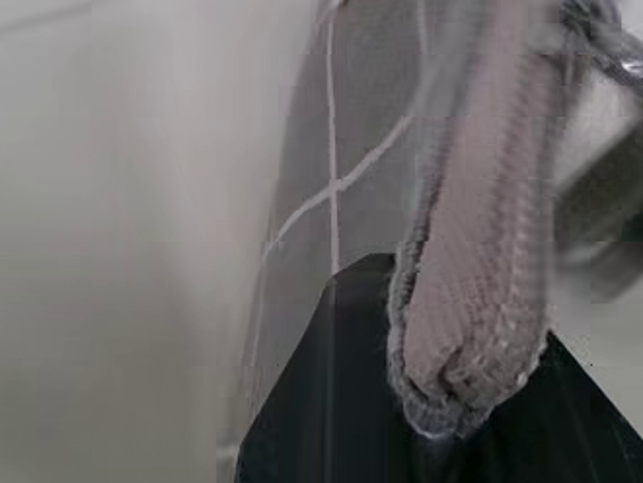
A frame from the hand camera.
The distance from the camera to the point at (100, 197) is 0.21 m.
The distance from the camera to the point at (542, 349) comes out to 0.07 m.
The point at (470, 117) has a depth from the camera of 0.07 m.
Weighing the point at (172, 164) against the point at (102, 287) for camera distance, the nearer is the point at (102, 287).
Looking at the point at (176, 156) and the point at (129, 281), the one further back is the point at (176, 156).
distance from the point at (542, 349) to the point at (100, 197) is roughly 0.17 m
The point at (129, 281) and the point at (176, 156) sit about 0.05 m from each other.
